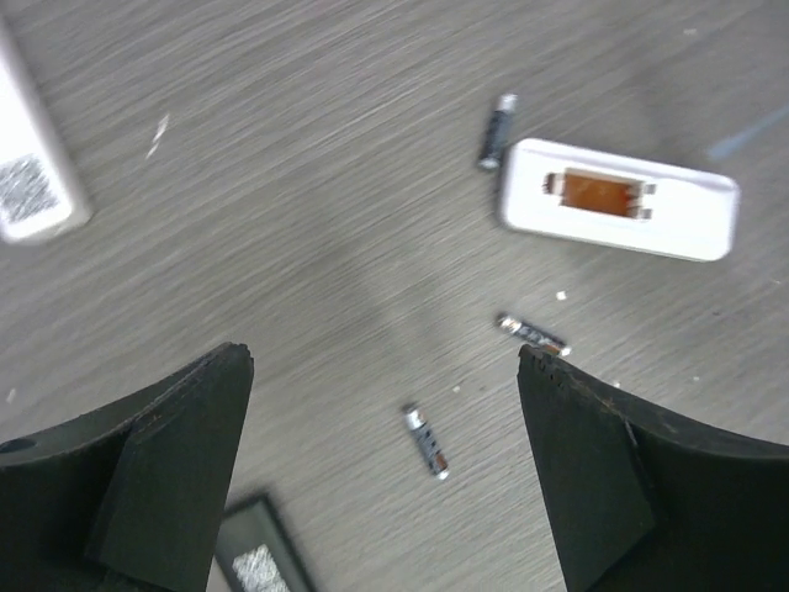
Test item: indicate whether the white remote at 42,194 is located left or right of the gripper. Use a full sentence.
With respect to the fingers, the white remote at 42,194 is located on the left.

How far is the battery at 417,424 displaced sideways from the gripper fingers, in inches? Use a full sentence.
Laterally, the battery at 417,424 lies away from the gripper tips by 0.6 inches to the right.

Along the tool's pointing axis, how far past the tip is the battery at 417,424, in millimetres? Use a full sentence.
In the gripper's forward direction, the gap from the tips to the battery at 417,424 measures 35 millimetres.

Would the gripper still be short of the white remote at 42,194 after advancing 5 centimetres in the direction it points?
yes

